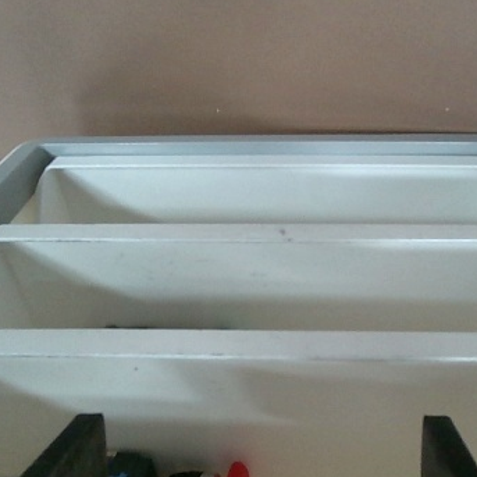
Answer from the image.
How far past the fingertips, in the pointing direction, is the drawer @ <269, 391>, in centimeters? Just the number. 2.6
